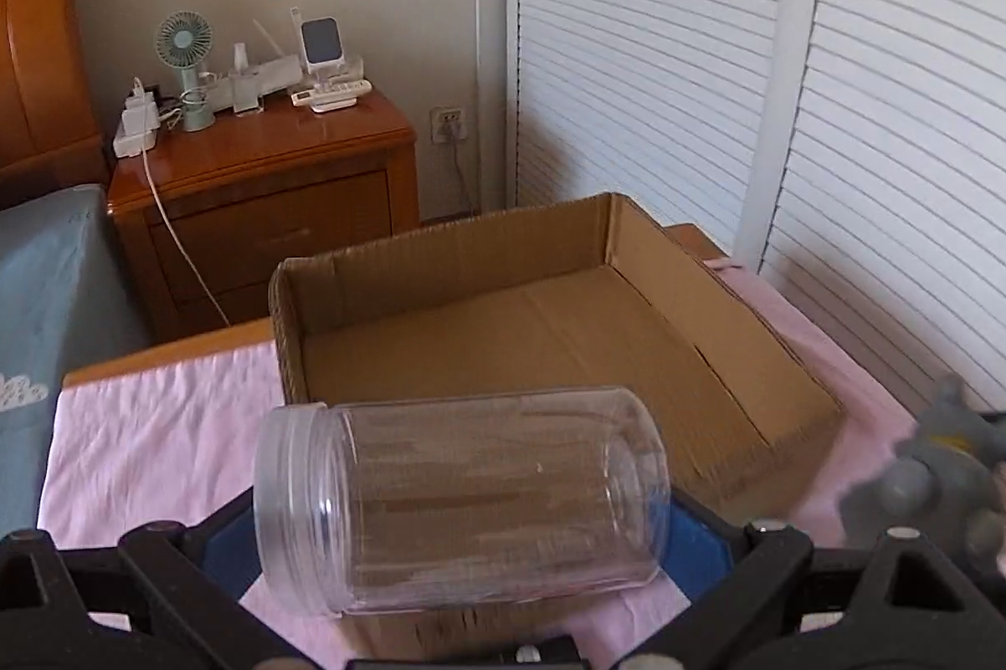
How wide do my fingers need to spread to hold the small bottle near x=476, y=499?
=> 0.043 m
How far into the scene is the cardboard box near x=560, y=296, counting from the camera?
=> 0.447 m
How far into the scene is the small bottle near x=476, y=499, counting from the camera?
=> 0.119 m
